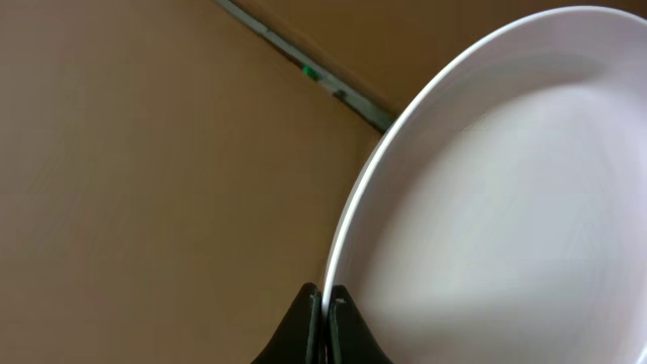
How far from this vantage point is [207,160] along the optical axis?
0.554m

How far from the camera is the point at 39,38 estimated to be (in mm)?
407

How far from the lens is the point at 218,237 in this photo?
0.571m

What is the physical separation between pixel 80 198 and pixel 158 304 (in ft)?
0.643

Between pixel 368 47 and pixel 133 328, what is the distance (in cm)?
57.6

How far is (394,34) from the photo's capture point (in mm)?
492

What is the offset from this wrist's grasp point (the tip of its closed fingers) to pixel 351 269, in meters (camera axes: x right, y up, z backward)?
(0.009, 0.006, -0.011)

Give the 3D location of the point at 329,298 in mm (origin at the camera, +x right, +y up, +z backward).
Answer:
(1, -29, -82)

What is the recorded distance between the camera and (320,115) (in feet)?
2.341

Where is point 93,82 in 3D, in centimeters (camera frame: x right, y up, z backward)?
(-31.7, 13.7, -44.5)

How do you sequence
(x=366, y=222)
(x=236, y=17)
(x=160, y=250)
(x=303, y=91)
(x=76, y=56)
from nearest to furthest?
(x=366, y=222) → (x=76, y=56) → (x=160, y=250) → (x=236, y=17) → (x=303, y=91)

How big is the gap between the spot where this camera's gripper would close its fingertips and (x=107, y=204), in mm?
477

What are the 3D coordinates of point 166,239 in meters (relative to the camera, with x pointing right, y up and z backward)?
(-0.250, -0.089, -0.514)

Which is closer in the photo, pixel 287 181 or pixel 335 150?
pixel 287 181

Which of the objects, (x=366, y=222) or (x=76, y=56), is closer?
(x=366, y=222)

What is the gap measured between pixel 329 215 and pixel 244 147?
0.250 meters

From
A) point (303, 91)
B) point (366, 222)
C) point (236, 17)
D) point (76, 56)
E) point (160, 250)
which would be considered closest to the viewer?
point (366, 222)

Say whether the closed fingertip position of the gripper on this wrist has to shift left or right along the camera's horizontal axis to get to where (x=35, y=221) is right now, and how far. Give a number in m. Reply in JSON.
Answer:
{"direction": "left", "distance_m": 0.364}

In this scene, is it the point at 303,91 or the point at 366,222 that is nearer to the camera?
the point at 366,222

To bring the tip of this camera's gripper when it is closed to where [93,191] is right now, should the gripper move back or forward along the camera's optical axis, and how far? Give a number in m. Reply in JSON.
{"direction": "forward", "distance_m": 0.354}

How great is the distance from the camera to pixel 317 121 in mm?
707

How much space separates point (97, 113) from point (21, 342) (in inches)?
11.96

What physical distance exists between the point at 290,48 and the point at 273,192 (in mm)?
286

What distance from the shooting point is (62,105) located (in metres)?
0.424

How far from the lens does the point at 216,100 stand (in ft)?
1.845

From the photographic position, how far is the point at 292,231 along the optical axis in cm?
67.2

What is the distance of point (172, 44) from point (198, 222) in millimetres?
287
